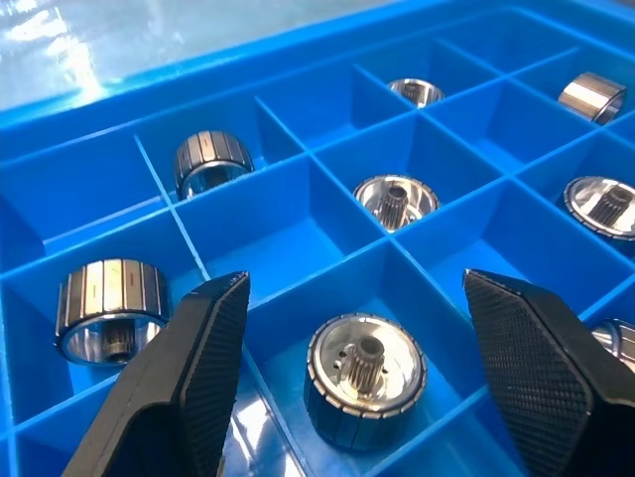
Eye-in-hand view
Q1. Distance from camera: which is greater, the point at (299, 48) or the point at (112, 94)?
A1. point at (299, 48)

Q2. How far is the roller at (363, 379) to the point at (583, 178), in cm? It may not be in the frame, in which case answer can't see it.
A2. 12.5

